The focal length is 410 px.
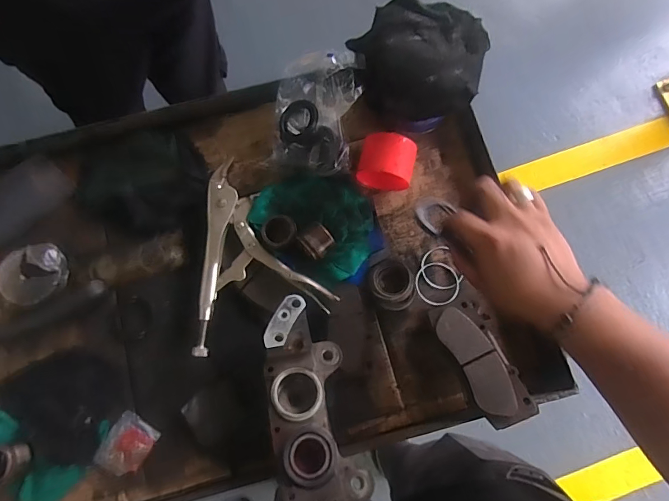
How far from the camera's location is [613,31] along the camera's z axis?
4.942ft

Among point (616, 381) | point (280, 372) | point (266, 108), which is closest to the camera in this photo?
point (616, 381)

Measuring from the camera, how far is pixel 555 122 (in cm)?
144.8

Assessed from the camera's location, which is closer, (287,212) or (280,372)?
(280,372)

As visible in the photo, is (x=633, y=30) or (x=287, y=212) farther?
(x=633, y=30)

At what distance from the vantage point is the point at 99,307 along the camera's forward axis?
49.3 cm

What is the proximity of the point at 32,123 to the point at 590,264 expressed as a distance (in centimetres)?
236.5

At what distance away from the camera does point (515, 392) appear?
441 mm

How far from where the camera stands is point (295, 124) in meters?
0.51

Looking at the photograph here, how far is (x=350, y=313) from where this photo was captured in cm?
49.2

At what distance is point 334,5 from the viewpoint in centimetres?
161.7

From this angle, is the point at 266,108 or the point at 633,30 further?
the point at 633,30

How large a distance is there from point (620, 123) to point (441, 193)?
4.360ft

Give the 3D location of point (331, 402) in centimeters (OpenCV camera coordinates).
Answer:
(-0.3, 17.8, 48.1)

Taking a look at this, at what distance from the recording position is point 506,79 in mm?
1464

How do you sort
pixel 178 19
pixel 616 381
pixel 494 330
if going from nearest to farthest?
pixel 616 381 < pixel 494 330 < pixel 178 19

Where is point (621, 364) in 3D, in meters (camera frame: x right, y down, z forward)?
(0.229, 0.091, 0.329)

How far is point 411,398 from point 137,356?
0.33 metres

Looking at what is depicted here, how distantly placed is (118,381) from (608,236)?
4.708ft

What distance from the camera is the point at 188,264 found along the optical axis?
50.9cm

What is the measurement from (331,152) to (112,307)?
1.059 ft

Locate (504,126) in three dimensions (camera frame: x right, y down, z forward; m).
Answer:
(0.604, -0.442, 1.462)

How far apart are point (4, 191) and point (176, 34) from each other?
18.27 inches
